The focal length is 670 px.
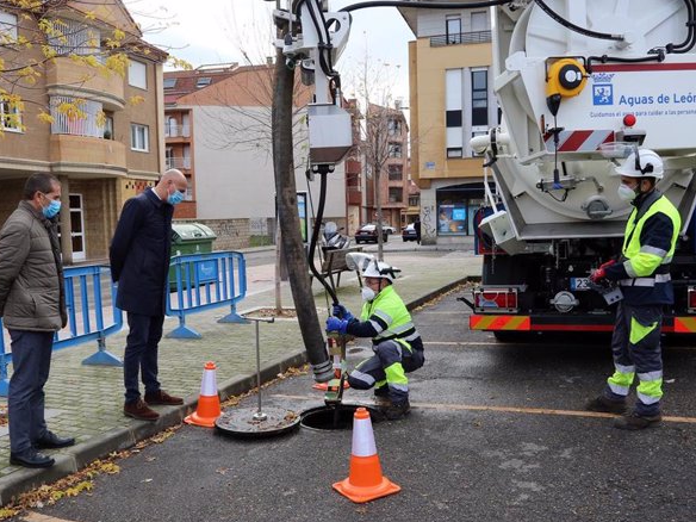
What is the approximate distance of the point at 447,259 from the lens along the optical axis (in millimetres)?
23981

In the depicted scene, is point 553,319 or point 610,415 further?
point 553,319

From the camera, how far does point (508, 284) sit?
690 cm

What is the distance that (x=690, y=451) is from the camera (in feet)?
14.3

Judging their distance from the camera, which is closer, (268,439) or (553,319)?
(268,439)

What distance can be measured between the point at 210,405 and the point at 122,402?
0.76 m

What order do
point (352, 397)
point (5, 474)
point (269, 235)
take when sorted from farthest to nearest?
1. point (269, 235)
2. point (352, 397)
3. point (5, 474)

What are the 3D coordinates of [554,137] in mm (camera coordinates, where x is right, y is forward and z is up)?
(1748, 5689, 1043)

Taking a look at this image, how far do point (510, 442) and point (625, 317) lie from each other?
1.36 meters

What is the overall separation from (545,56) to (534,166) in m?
0.96

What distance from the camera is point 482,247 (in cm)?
709

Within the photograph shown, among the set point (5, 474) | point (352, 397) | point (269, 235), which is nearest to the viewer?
point (5, 474)

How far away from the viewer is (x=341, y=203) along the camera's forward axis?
2388 inches

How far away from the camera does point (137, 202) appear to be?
5.09 m

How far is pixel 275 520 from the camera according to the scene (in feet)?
11.7

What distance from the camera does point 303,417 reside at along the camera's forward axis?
5.30 m

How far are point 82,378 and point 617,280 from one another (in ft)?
15.7

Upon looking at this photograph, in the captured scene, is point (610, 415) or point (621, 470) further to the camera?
point (610, 415)

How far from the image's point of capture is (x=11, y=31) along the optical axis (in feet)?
21.5

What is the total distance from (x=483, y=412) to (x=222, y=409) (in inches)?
85.5

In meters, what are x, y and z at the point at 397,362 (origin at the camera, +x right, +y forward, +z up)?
(0.39, 5.35, -0.81)

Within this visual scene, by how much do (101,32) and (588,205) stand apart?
5.25 m

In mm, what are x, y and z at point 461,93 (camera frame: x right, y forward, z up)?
(5749, 33982, 8458)
